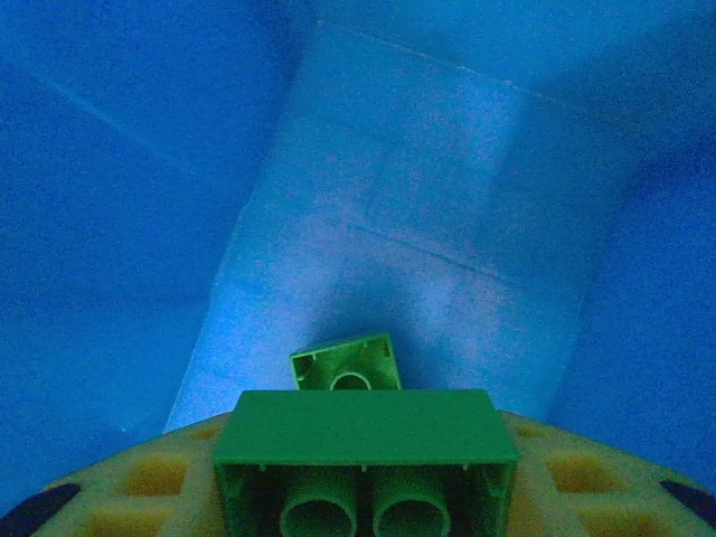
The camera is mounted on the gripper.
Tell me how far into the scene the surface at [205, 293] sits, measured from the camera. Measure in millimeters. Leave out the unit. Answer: 154
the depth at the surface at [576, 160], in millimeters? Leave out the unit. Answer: 156
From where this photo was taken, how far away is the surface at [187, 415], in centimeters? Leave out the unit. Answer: 15.9
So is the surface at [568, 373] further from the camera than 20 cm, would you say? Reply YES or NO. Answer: NO
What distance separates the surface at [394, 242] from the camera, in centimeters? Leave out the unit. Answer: 15.8
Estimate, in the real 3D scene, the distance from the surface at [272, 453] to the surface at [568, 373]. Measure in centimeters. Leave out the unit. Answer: 12.2
